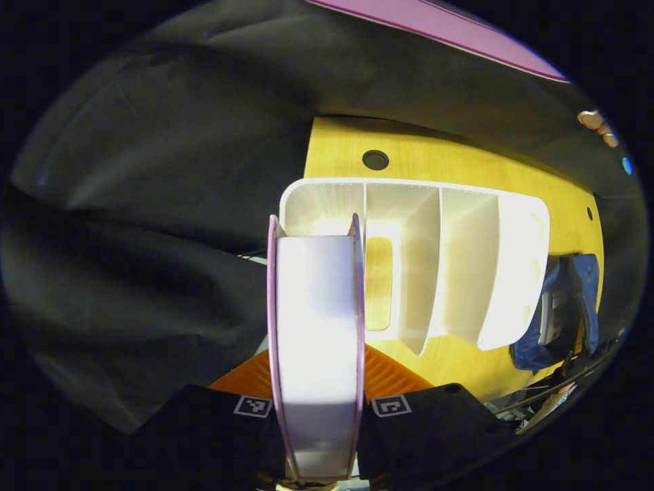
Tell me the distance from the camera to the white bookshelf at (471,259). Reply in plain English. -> About 28.3cm.
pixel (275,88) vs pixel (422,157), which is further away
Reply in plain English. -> Pixel (422,157), it's more distant.
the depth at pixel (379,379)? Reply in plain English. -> 8.7cm, roughly.
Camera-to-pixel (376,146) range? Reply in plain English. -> The depth is 43.9cm.
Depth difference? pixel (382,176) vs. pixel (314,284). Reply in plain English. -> Around 34.2cm, I think.
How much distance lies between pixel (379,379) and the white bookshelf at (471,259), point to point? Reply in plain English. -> That's roughly 28.2cm.
